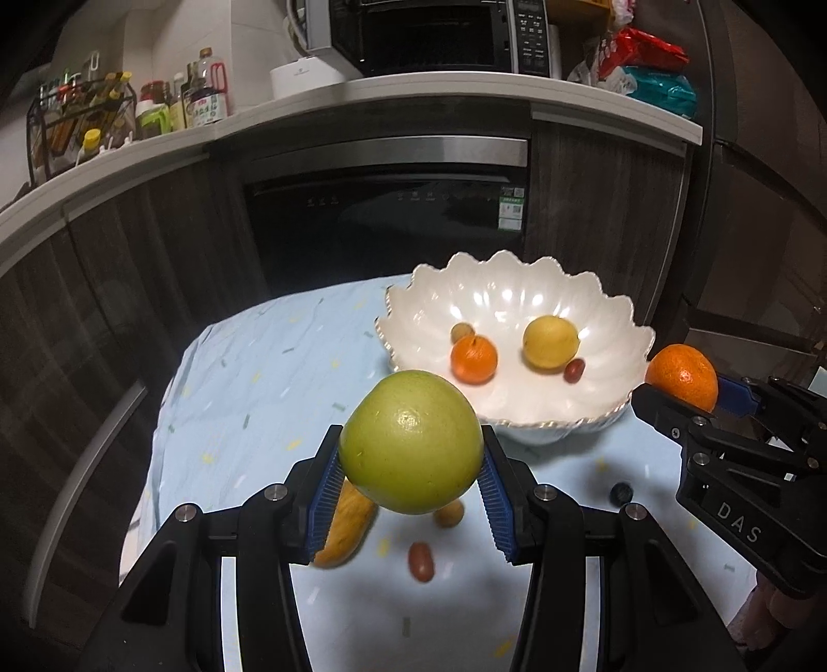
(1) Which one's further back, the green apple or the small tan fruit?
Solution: small tan fruit
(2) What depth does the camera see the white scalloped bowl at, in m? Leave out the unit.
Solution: 0.373
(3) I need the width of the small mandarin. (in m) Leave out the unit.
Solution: 0.046
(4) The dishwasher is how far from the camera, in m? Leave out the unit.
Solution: 0.581
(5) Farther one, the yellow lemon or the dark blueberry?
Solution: yellow lemon
